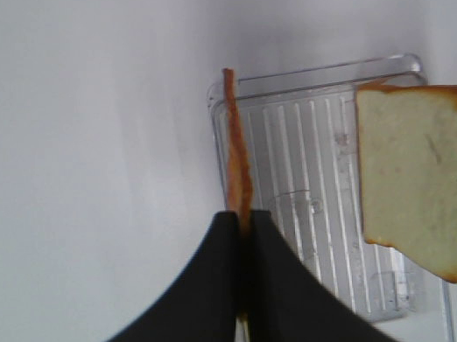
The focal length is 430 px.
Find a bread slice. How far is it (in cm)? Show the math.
Pixel: (439, 147)
Opposite edges: (439, 86), (439, 275)
Apparent size = 275 − 86 = 189 px
Physical size ≈ 10.2 cm
Depth = focal length × physical size ÷ apparent size = 430 × 10.2 ÷ 189 = 23.2 cm
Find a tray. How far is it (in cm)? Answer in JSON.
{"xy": [298, 115], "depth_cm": 31.2}
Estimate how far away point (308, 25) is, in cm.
30.8
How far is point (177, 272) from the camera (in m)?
0.312
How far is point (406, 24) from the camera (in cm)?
31.2
